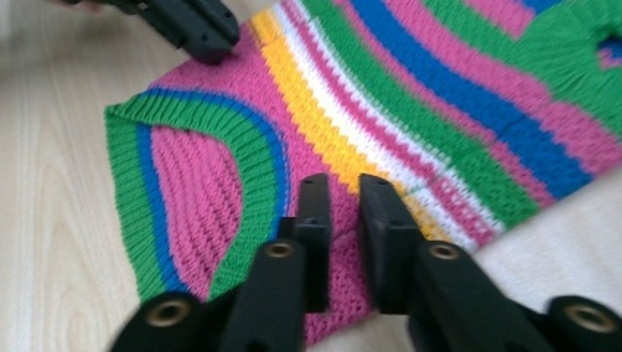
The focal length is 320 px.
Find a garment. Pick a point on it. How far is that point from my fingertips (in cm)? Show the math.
Where the fingertips would meet: pixel (335, 194), depth ≈ 11.2 cm
Garment: pixel (448, 96), depth ≈ 13.3 cm
Ahead = object depth - fingertip depth = 13.3 - 11.2 = 2.1 cm
Right of the fingertips ≈ 4.9 cm
Down from the fingertips ≈ -4.0 cm
Distance = √(ahead² + right² + down²) = √(2.1² + 4.9² + (-4.0)²) = 6.7 cm
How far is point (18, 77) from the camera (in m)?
0.236
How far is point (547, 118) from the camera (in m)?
0.119
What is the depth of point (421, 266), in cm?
6.5
